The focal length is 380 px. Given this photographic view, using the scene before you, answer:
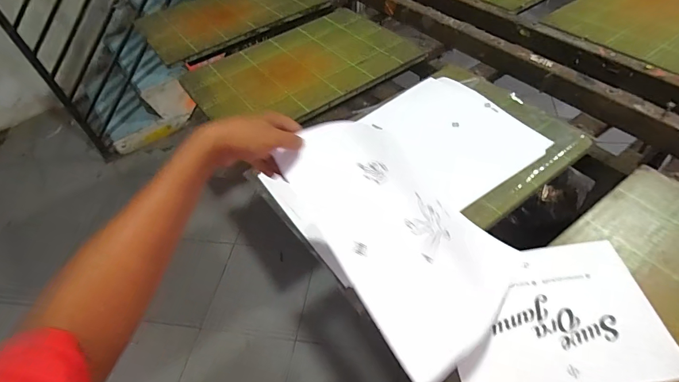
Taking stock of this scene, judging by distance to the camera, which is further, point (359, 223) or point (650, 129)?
point (650, 129)

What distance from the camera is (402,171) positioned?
1.898 ft

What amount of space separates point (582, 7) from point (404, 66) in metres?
0.563

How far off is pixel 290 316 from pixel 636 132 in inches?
50.46

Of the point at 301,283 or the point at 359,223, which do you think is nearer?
the point at 359,223

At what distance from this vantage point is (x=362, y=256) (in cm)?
44.5

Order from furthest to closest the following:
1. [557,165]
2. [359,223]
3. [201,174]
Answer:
[557,165] → [359,223] → [201,174]

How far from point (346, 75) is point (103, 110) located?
1890 mm

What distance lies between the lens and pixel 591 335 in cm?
52.8

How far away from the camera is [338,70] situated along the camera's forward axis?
1014 mm

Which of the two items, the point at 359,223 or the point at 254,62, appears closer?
the point at 359,223

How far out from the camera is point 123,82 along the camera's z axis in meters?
2.245

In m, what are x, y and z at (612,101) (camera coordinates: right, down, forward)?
(0.561, -0.184, 0.775)

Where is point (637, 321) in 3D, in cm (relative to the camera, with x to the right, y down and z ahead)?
(41.6, 18.2, 53.2)

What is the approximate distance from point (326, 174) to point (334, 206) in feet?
0.141

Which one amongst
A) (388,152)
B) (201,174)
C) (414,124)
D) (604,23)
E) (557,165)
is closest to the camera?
(201,174)

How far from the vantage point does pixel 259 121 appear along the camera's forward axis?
16.51 inches

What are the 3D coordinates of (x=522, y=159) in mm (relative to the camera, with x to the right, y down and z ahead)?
(361, -62, 749)

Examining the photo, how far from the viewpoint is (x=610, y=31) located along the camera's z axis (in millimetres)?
989

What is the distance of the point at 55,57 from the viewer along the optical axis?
1.838 metres

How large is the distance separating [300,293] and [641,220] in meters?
1.230

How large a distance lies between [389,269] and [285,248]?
128.7 cm

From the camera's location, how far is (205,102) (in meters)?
0.976
